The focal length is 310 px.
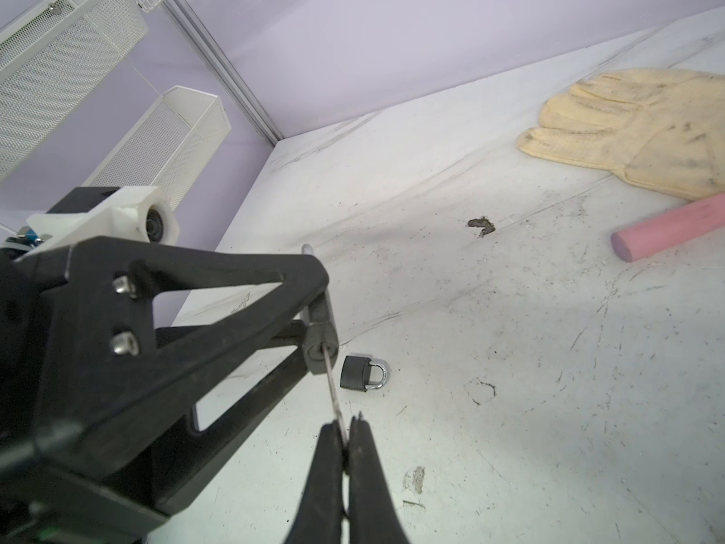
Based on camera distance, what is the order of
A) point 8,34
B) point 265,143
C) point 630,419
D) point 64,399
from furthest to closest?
point 265,143
point 8,34
point 630,419
point 64,399

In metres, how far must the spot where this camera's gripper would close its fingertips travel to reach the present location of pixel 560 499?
0.208

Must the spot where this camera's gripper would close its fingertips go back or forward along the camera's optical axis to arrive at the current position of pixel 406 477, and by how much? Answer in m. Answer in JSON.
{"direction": "forward", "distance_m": 0.168}

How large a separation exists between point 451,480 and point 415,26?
22.27 inches

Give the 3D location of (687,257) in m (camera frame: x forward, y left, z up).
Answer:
(0.254, -0.250, 0.011)

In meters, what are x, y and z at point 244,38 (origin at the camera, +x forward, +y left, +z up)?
(0.593, 0.243, 0.444)

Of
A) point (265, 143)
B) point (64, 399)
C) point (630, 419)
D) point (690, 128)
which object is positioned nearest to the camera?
point (64, 399)

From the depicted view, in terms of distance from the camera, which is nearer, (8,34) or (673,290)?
(673,290)

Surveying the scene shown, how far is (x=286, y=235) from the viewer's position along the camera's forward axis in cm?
52.9

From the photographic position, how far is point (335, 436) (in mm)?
86

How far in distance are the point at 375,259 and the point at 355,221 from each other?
84mm

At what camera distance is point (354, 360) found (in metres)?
0.328

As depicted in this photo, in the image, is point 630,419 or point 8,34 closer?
point 630,419

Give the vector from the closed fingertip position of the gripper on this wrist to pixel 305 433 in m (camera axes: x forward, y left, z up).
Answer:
(0.229, 0.054, -0.112)

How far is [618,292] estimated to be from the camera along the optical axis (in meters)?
0.263

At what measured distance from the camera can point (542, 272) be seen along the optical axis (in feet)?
0.979

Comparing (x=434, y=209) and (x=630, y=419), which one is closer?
(x=630, y=419)

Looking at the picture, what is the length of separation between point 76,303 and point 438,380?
27.3cm

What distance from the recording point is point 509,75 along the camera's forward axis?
0.462 metres

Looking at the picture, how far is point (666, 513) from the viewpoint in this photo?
0.197 m

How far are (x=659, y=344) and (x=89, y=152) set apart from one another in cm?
74.0

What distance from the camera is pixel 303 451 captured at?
0.315 meters

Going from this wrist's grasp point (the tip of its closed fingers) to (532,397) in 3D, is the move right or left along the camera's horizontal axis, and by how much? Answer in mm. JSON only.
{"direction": "right", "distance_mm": 140}

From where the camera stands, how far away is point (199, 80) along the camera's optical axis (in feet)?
2.044

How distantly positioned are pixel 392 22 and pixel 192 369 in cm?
58.0

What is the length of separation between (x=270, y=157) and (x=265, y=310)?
71.4 cm

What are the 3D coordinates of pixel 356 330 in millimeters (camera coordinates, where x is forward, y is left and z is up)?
(360, 8, -64)
